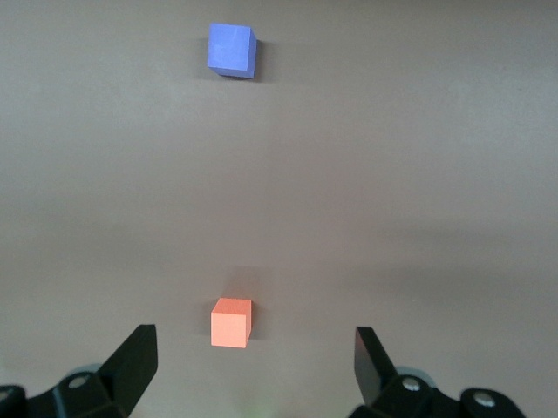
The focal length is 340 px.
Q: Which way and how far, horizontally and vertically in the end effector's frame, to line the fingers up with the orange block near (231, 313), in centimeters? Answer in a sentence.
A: The gripper should go 7.1 cm left and 16.5 cm down.
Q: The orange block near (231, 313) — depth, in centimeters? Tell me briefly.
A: 57.8 cm or so.
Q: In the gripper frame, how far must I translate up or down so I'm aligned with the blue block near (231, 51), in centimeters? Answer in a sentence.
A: In the tool frame, the vertical correction needed to align with the blue block near (231, 51) is 25.0 cm up.
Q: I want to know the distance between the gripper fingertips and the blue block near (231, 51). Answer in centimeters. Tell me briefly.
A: 43.6 cm in a straight line.
